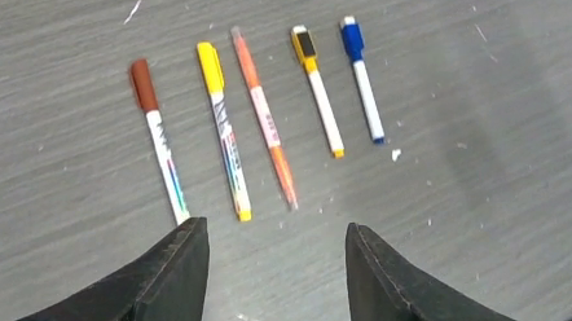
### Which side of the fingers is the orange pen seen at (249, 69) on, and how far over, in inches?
Around 1 in left.

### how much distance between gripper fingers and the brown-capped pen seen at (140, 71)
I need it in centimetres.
About 27 cm from the brown-capped pen seen at (140, 71).

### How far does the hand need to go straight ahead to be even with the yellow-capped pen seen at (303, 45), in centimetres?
Roughly 26 cm ahead of the tips.

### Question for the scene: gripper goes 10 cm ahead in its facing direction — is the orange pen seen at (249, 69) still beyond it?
yes

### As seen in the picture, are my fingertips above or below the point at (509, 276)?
In the picture, the fingertips are above the point at (509, 276).

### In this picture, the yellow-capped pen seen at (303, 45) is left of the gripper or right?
right

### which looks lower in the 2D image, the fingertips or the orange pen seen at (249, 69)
In the 2D image, the fingertips appear lower than the orange pen seen at (249, 69).

